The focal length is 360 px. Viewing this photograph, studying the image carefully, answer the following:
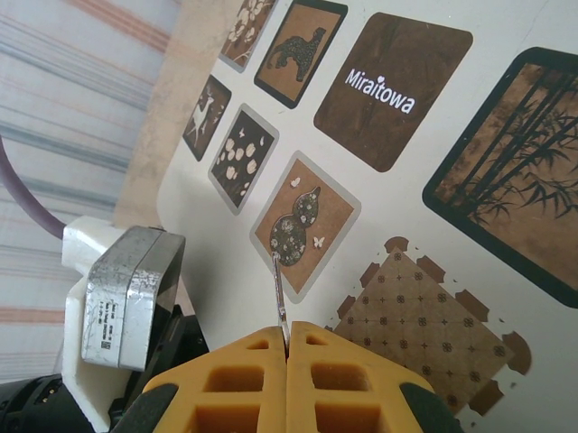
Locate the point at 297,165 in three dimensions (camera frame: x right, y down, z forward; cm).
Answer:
(0.4, -1.7, 12.6)

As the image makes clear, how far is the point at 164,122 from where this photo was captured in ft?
1.605

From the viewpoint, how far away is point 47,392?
164mm

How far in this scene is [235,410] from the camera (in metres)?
0.060

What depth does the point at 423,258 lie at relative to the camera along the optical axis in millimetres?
86

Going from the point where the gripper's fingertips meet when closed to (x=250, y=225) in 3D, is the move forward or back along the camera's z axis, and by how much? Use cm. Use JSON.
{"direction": "forward", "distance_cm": 4.5}

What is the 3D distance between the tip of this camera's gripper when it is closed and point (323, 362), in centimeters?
2.3

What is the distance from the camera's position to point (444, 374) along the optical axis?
0.076 metres

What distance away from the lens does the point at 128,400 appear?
0.146 meters

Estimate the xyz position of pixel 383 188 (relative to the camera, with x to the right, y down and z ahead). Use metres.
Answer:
(0.027, -0.007, 0.098)

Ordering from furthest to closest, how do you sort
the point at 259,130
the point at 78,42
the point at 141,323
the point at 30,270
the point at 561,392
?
1. the point at 30,270
2. the point at 78,42
3. the point at 259,130
4. the point at 141,323
5. the point at 561,392

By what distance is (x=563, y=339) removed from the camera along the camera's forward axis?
0.208 ft

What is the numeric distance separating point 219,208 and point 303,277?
62 millimetres

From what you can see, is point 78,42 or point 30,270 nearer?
point 78,42

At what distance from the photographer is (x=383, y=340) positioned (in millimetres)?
89

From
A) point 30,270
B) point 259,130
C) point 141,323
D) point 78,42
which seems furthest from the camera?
point 30,270

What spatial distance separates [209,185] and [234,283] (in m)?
0.053

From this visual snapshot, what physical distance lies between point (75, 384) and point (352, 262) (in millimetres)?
115

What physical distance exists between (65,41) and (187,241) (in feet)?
1.755

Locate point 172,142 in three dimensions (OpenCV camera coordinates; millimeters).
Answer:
(-144, -90, 449)

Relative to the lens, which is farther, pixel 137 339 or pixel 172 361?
pixel 172 361

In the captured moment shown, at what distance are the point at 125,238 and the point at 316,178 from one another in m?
0.080

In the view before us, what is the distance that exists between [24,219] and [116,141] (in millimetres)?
192

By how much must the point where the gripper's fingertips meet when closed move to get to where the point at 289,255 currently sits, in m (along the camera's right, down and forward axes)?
(0.000, -0.020, 0.027)

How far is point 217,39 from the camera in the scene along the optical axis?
41.5cm

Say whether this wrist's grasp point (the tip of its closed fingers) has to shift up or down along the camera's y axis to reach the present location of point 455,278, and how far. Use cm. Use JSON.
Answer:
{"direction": "up", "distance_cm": 1.9}

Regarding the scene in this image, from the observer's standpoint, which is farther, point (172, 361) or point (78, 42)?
point (78, 42)
